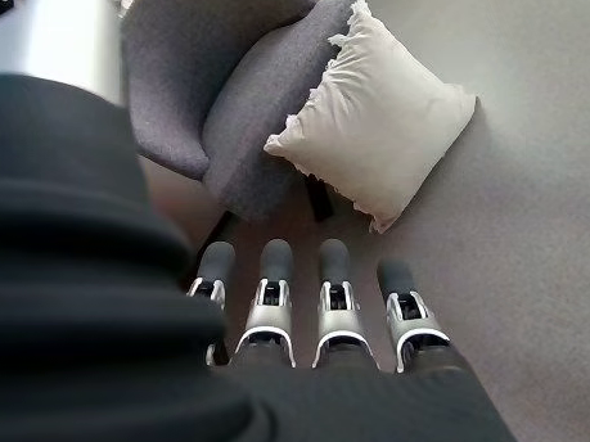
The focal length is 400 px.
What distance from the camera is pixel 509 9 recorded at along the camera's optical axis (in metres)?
1.141

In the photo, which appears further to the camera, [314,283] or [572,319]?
[314,283]

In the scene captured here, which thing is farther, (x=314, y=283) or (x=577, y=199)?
(x=314, y=283)

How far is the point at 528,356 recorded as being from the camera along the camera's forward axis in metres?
0.763

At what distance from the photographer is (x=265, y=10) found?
4.122 feet

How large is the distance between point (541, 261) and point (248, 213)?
26.20 inches

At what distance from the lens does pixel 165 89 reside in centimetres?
141.5

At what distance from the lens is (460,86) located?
3.493 ft

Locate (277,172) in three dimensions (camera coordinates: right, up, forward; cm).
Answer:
(-5.3, 13.3, 107.7)

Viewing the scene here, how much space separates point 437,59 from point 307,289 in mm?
848

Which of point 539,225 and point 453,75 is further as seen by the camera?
point 453,75

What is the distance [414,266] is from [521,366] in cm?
30.4

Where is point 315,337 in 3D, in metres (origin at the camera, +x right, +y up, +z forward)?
(0.052, -0.309, 1.165)

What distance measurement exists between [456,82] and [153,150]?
902 millimetres

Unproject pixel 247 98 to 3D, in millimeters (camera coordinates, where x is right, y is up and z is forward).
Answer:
(-146, 367, 1162)

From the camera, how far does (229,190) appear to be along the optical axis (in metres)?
1.040

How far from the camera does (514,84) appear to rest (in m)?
1.021

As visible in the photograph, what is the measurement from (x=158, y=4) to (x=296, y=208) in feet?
2.907

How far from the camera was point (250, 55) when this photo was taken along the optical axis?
4.468 ft

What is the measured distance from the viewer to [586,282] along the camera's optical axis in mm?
746

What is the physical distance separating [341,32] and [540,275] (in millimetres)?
715
